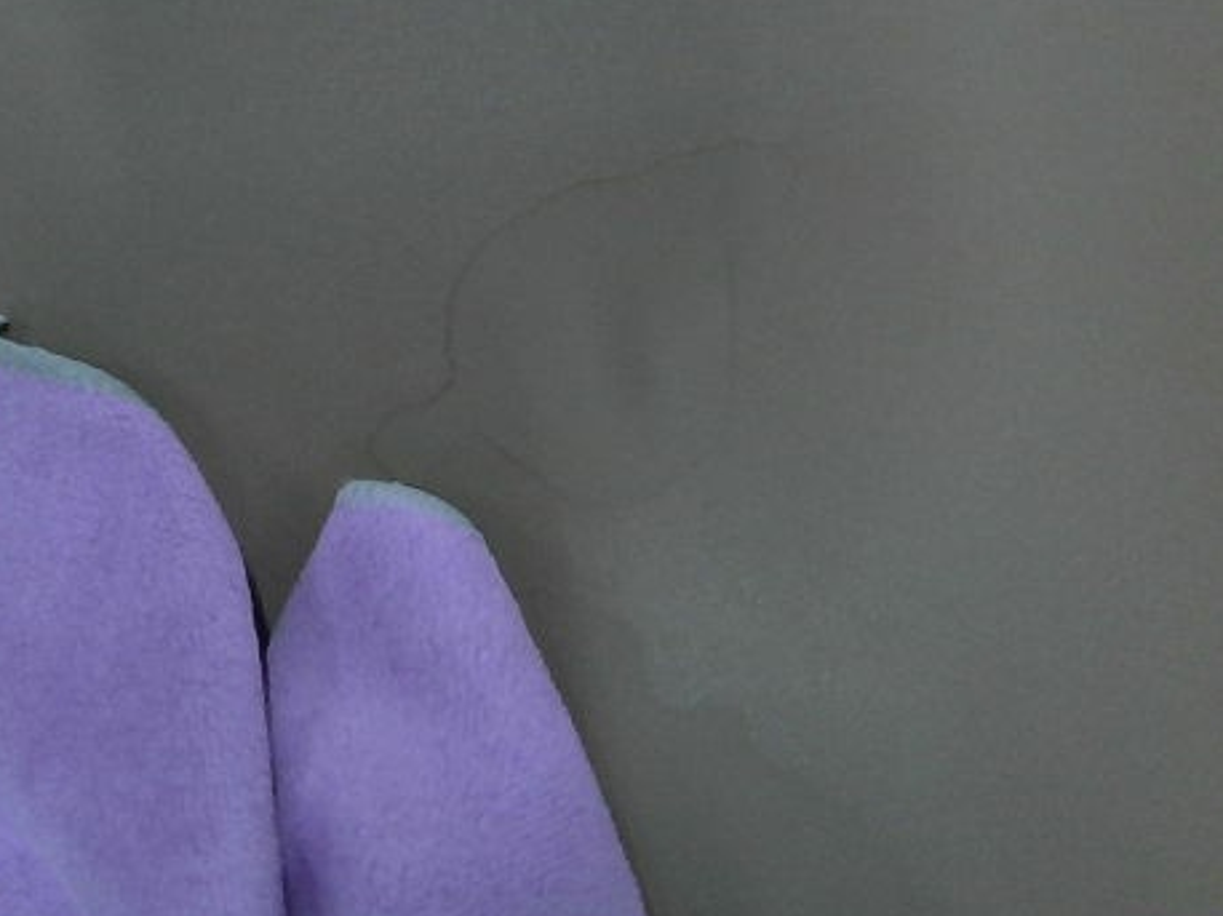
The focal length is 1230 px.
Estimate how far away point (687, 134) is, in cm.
25.7
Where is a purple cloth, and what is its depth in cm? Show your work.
Position in the image: (449, 839)
Endpoints: (273, 743), (566, 719)
Size in the image = √((566 − 273)² + (743 − 719)²) = 294 px
Actual size ≈ 5.8 cm
Distance = focal length × actual size ÷ size in the image = 1230 × 5.8 ÷ 294 = 24.3 cm
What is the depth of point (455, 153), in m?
0.259
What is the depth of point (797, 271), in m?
0.258
